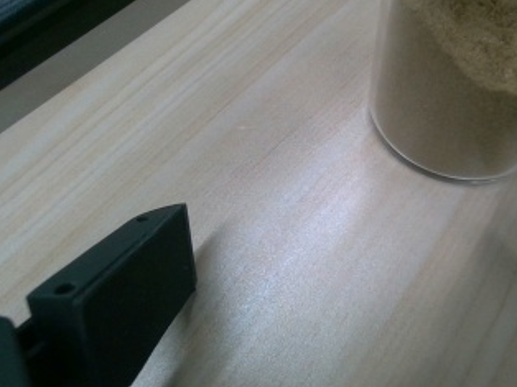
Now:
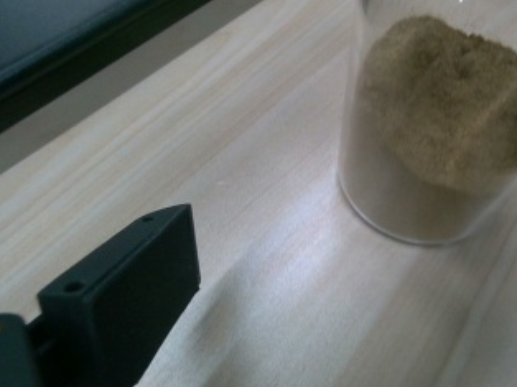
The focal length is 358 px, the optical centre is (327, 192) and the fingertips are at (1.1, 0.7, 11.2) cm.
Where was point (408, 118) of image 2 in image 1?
[457, 24]
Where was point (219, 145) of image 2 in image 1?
[238, 89]
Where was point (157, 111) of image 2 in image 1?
[169, 56]
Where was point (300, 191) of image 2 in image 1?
[329, 132]
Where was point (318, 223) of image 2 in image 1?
[351, 163]
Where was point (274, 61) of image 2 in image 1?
[291, 2]
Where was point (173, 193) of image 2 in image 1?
[192, 139]
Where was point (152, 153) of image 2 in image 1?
[166, 100]
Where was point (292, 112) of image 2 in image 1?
[314, 52]
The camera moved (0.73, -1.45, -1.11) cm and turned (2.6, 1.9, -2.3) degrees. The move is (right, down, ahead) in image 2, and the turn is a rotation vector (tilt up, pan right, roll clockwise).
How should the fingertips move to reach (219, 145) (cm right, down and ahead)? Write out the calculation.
In image 1: (238, 89)
Lens distortion: small
Corrected for the turn = (238, 89) rotated by (-2.6, -1.9, 2.3) degrees = (230, 102)
Shift in y = 102 - 145 = -43 px
Pixels from centre = 102 - 192 = -90 px
Depth = (focal length × move down - pixels from centre × move ahead) / shift = (358 × (-1.45) - (-90) × (-1.11)) / (-43) = (-519.1 - 99.9) / (-43) = -619 / (-43) = 14.4 cm
Right of the camera = (x - centre x) × depth / focal length = (219 - 327) × 14.4 / 358 = -4.3 cm
Down from the camera = (y - centre y) × depth / focal length = (145 - 192) × 14.4 / 358 = -1.9 cm
Offset = (right, down, depth) - fingertips = (-4.3, -1.9, 14.4) - (1.1, 0.7, 11.2) = (-5.4, -2.6, 3.2) cm
Between the fingers? no
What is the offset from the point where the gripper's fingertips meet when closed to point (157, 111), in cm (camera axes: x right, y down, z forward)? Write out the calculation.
In image 1: (169, 56)
Lens distortion: small
Corrected for the turn = (169, 56) rotated by (-2.6, -1.9, 2.3) degrees = (163, 66)
Shift in y = 66 - 111 = -45 px
Pixels from centre = 66 - 192 = -126 px
Depth = (focal length × move down - pixels from centre × move ahead) / shift = (358 × (-1.45) - (-126) × (-1.11)) / (-45) = (-519.1 - 139.86) / (-45) = -658.96 / (-45) = 14.6 cm
Right of the camera = (x - centre x) × depth / focal length = (157 - 327) × 14.6 / 358 = -6.9 cm
Down from the camera = (y - centre y) × depth / focal length = (111 - 192) × 14.6 / 358 = -3.3 cm
Offset = (right, down, depth) - fingertips = (-6.9, -3.3, 14.6) - (1.1, 0.7, 11.2) = (-8.0, -4.0, 3.4) cm
Between the fingers? no
